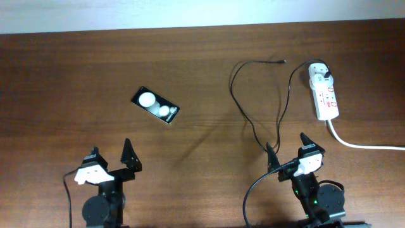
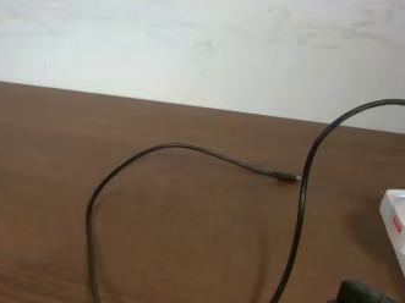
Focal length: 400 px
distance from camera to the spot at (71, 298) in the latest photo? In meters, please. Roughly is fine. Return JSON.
{"answer_m": 0.29}

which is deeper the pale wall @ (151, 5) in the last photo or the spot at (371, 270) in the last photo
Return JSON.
{"answer": "pale wall @ (151, 5) in the last photo"}

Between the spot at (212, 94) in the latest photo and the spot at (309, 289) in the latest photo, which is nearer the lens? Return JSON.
{"answer": "spot at (309, 289) in the latest photo"}

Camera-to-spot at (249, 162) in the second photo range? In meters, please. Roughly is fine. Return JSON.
{"answer_m": 0.50}

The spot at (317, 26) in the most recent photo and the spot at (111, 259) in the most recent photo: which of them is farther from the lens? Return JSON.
{"answer": "spot at (317, 26) in the most recent photo"}

